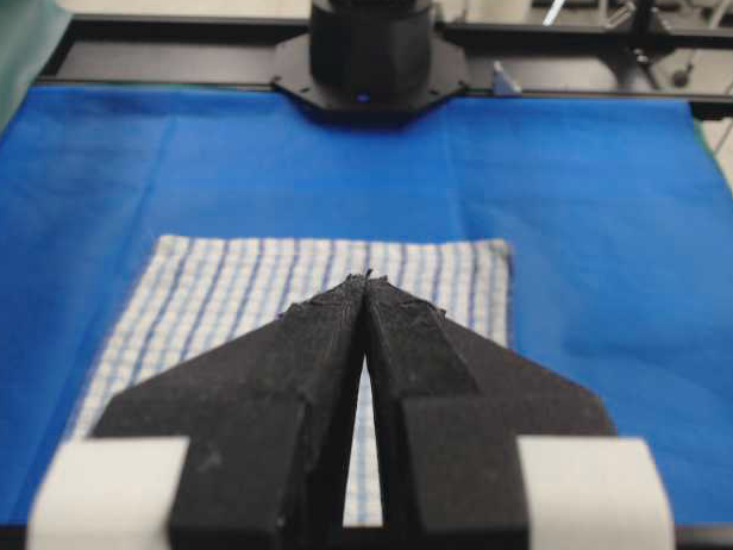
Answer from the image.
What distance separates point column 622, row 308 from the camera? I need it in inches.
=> 21.6 inches.
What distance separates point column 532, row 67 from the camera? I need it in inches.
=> 32.8 inches.
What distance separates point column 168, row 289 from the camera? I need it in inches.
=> 21.8 inches.
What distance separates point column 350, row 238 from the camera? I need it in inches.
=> 23.9 inches.
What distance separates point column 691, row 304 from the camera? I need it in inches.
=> 22.0 inches.
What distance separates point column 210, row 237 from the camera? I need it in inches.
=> 23.7 inches.
